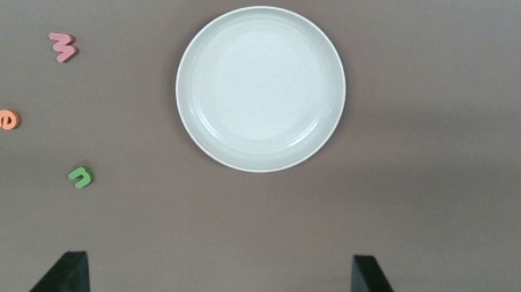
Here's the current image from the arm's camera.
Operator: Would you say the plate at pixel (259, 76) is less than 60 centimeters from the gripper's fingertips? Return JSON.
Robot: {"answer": true}
